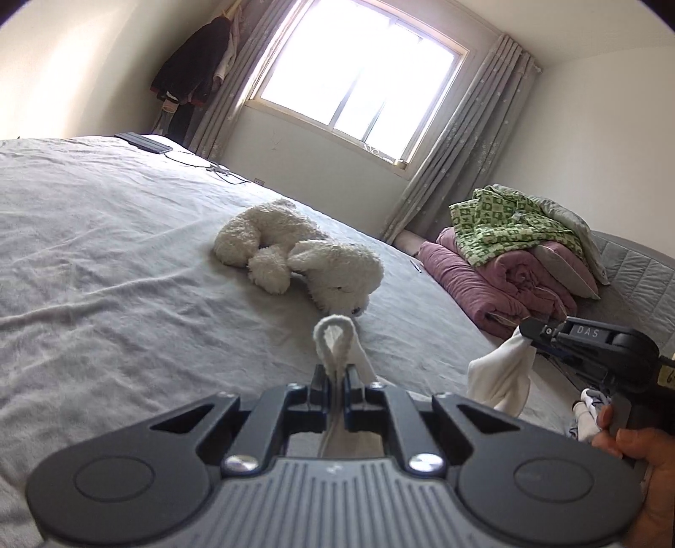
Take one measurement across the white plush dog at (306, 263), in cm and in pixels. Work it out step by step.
Real size: about 26.7 cm
Endpoints: (232, 218), (369, 301)
Apparent size = sqrt((369 - 232)^2 + (301 - 218)^2) = 160 px
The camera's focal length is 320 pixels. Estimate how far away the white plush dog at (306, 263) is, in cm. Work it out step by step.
Depth = focal length * real size / apparent size = 320 * 26.7 / 160 = 53.4 cm
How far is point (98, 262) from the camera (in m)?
0.29
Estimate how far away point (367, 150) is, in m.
2.25
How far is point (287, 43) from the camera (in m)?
1.92
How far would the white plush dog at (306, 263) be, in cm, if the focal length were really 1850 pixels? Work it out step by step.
Depth = focal length * real size / apparent size = 1850 * 26.7 / 160 = 308.7 cm
